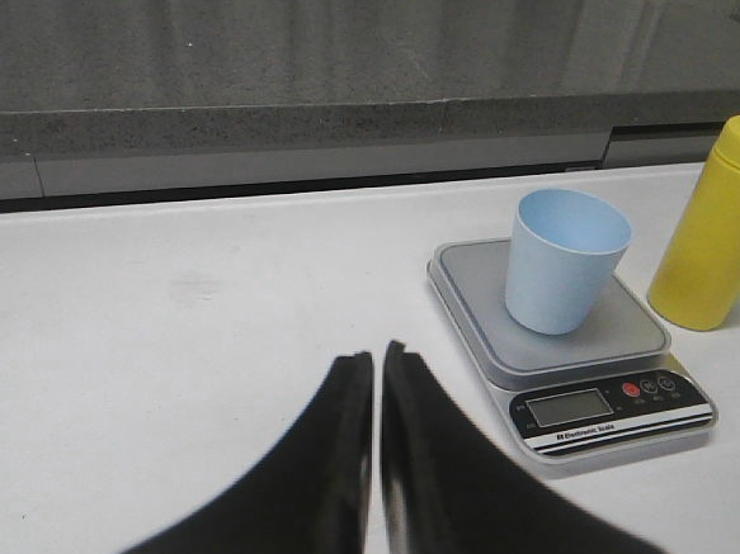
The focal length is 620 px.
- farther item, pixel (x=651, y=254) vs pixel (x=588, y=458): pixel (x=651, y=254)
- pixel (x=533, y=506) to pixel (x=667, y=368) straight line (cm): 43
- foreground pick, pixel (x=76, y=474) vs pixel (x=667, y=368): pixel (x=76, y=474)
- dist pixel (x=76, y=474) to pixel (x=651, y=254) (cm): 51
- Euclidean distance pixel (x=477, y=416) to pixel (x=588, y=458) (cm): 7
- pixel (x=533, y=506) depth (cm): 7
- estimated depth of pixel (x=477, y=416) (cm): 43
- viewer distance to pixel (x=570, y=228) (cm): 44
